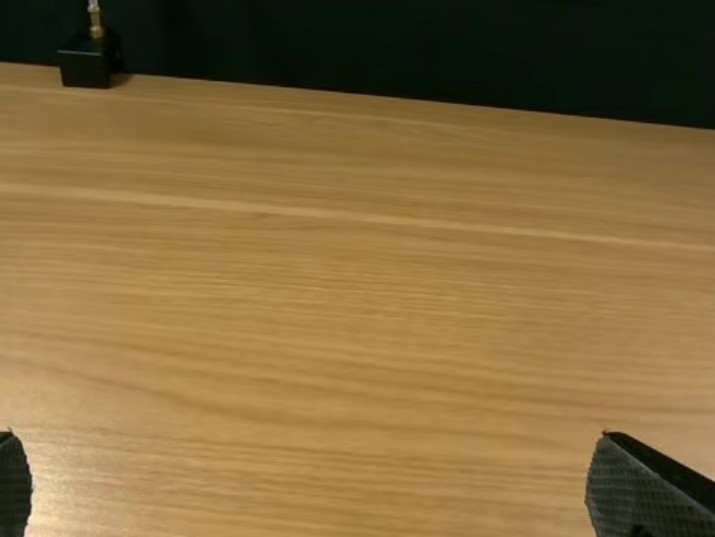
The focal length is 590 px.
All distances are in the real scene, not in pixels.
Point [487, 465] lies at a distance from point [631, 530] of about 19.2cm.
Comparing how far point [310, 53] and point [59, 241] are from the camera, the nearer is point [59, 241].
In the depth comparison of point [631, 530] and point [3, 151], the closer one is point [631, 530].
